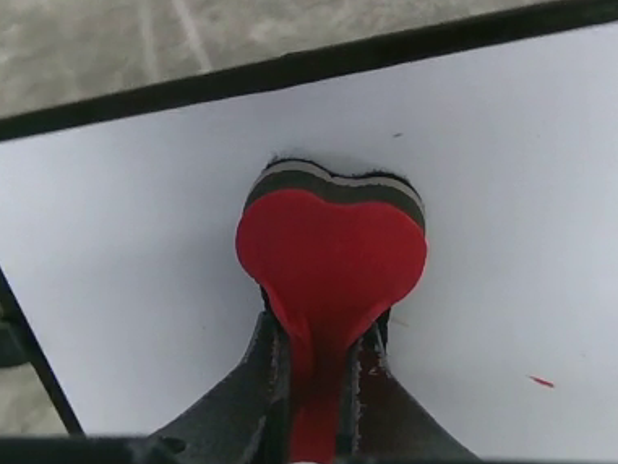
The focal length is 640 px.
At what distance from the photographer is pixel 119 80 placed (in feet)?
0.80

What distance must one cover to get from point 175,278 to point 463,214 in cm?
6.9

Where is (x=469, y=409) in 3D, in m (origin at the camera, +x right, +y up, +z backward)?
(0.040, -0.044, -0.153)

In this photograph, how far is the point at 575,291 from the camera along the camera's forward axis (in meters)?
0.14

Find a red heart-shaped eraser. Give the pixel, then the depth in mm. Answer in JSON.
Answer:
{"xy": [331, 249], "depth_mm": 118}

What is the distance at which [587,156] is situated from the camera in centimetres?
12.7

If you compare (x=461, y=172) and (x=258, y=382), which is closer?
(x=258, y=382)

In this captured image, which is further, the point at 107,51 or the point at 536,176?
the point at 107,51

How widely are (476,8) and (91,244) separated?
0.725 ft

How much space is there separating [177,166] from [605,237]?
9.5 centimetres

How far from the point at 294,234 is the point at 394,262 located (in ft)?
0.06

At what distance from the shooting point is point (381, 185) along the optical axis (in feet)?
0.42

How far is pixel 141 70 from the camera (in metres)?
0.25

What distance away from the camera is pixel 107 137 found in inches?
5.79

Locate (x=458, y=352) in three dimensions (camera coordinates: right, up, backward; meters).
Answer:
(0.036, -0.029, -0.149)

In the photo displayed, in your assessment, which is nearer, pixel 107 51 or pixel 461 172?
pixel 461 172

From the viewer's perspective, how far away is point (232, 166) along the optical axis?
0.14 m

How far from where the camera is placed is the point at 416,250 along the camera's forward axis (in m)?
0.12
